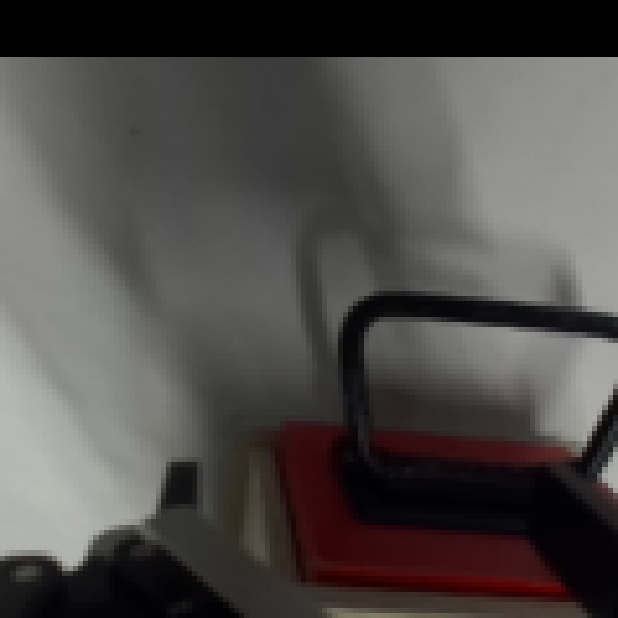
- Can you tell how far the black loop handle seen at (495, 397) is from the camera, in centimetres?
- 26.4 centimetres
- what is distance between the point at (433, 594) and the black loop handle seen at (495, 397)
Report lengths in centimetres.
- 11.2 centimetres
- how far is it the point at (267, 350) to the point at (101, 511)
Report lengths in centimetres.
- 10.3 centimetres
- Which is the far one, the point at (153, 418) or the point at (433, 594)?
- the point at (153, 418)
- what is distance of the point at (449, 511) to the camera
Report lengths in centimetres.
- 20.0 centimetres
- Give an estimate of the distance between the point at (412, 298) and the point at (449, 511). Report lengths in centimetres.
- 6.9 centimetres
- Estimate the camera's range to the point at (412, 298). Report lengths in centimetres.
- 20.0 centimetres
- What is the depth value of the point at (386, 340), in centimetres?
- 25.1 centimetres
